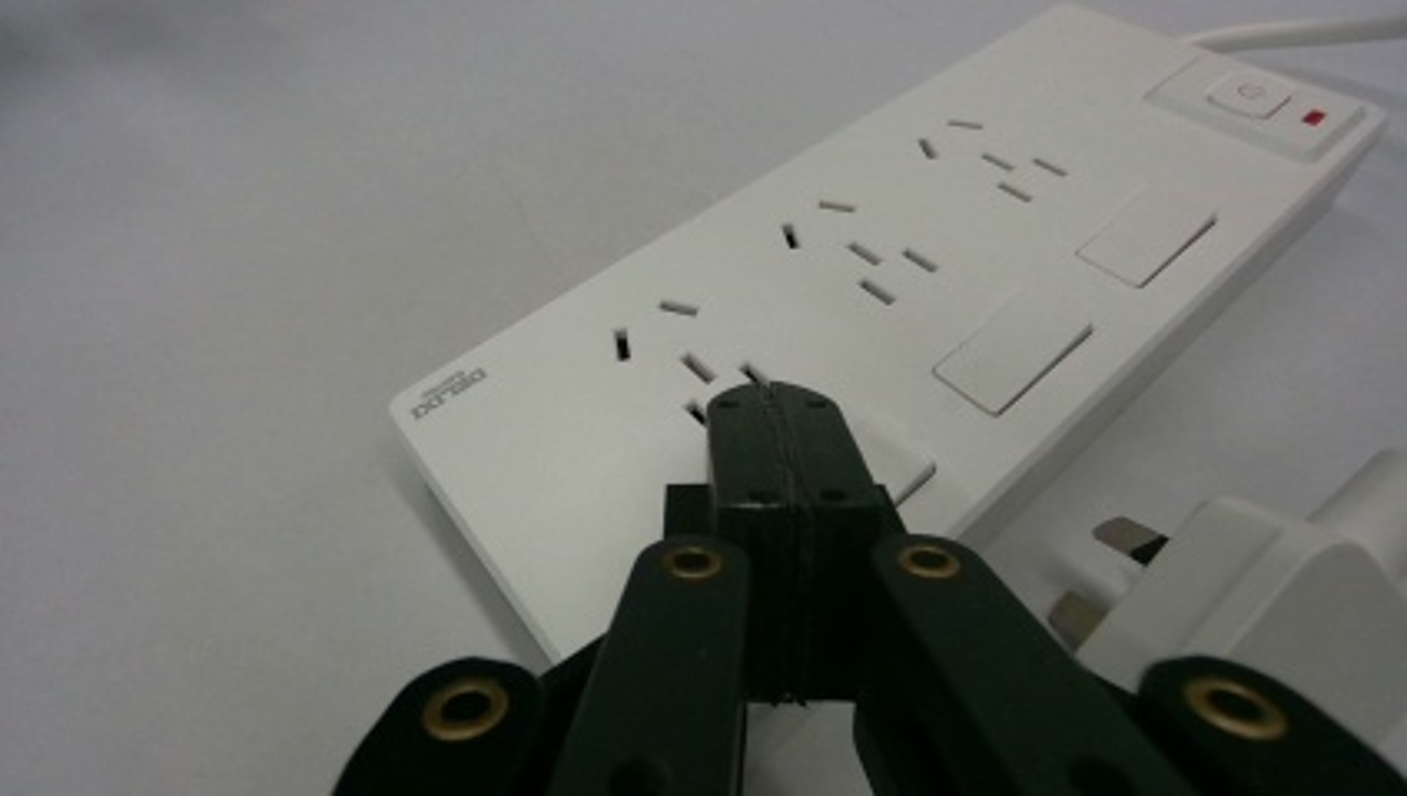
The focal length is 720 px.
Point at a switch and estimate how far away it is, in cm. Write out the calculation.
Location: (1036, 326)
Endpoints: (990, 322), (1041, 379)
Size in pixels = sqrt((1041 - 990)^2 + (379 - 322)^2) = 76 px
Real size ≈ 1.4 cm
Distance from the camera = focal length * real size / size in pixels = 720 * 1.4 / 76 = 13.3 cm
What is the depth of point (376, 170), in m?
0.22
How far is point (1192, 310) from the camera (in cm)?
13.2
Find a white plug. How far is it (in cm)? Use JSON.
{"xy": [1269, 588], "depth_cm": 8.3}
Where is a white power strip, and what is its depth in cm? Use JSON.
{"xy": [970, 270], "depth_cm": 13.9}
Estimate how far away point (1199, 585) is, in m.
0.09
